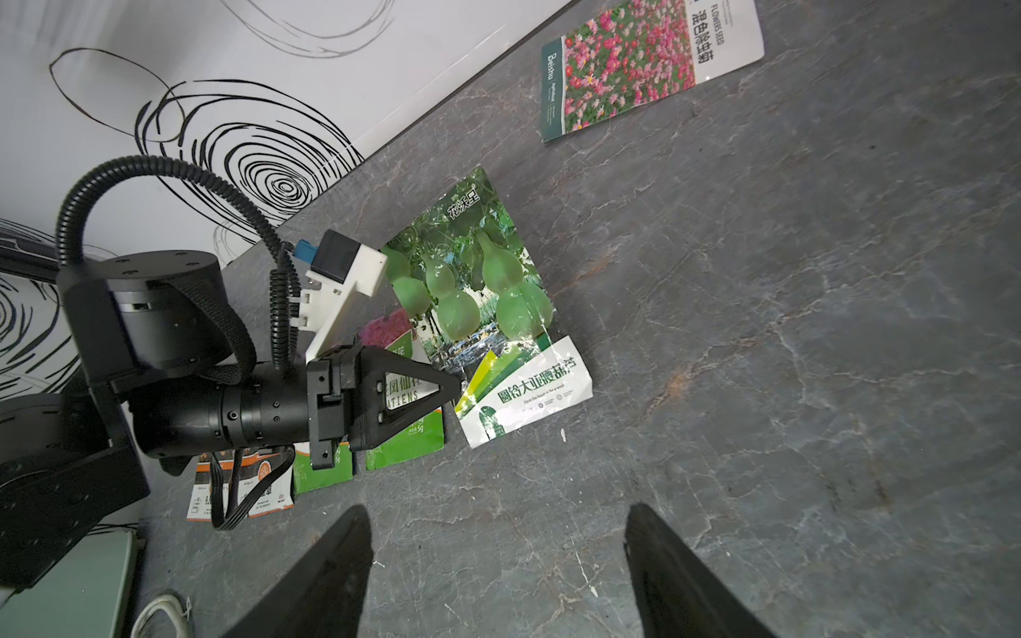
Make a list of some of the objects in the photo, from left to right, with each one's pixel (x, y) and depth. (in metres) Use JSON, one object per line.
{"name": "green seed packet", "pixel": [479, 308], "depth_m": 0.273}
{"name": "green seed packet", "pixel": [635, 53], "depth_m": 0.312}

